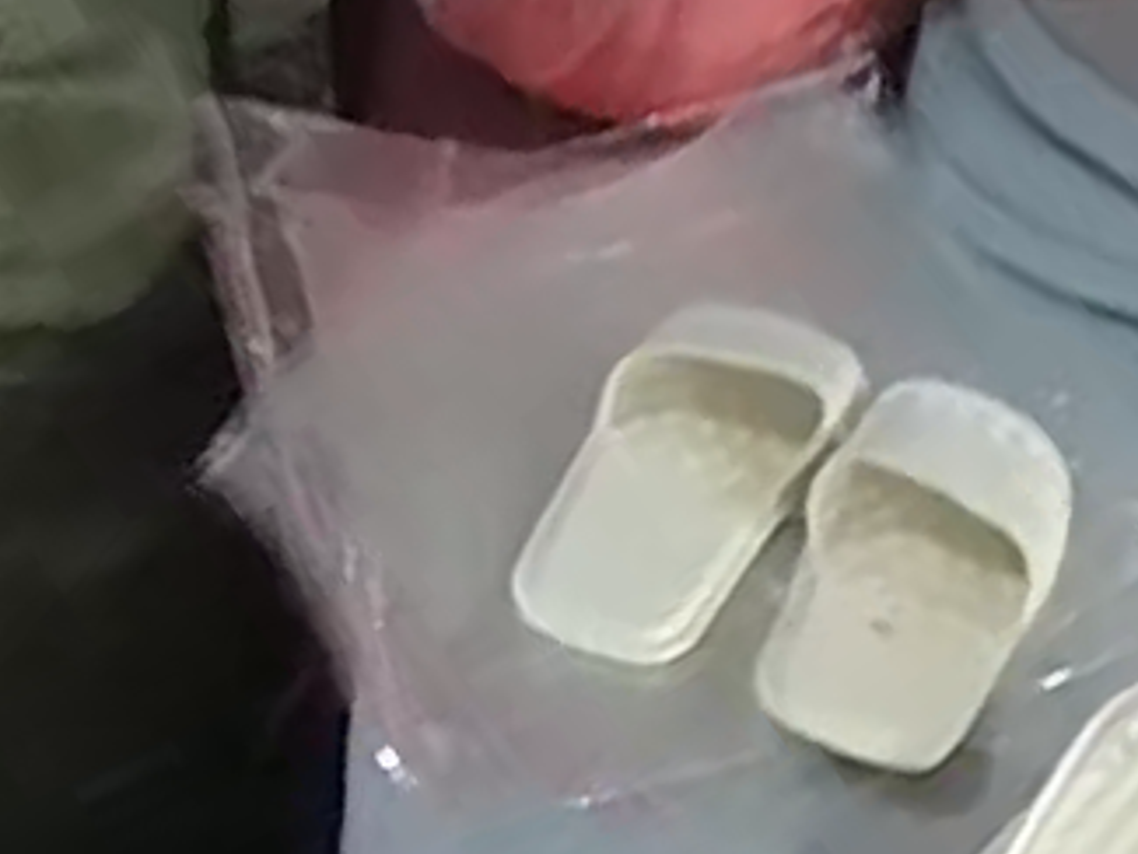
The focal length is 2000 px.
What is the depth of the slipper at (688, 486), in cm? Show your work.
Edges: (780, 314), (563, 648)
Physical span across the view ≈ 16.6 cm
Span in pixels = sqrt((780 - 563)^2 + (648 - 314)^2) = 398 px
Depth = focal length * physical span / span in pixels = 2000 * 16.6 / 398 = 83.4 cm
